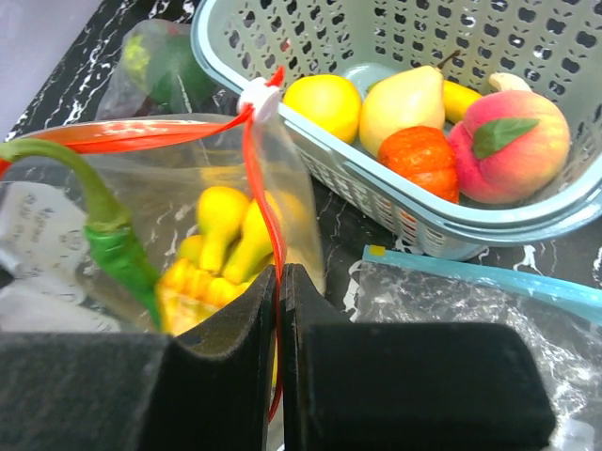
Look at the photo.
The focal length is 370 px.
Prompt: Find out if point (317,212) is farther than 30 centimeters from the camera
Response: Yes

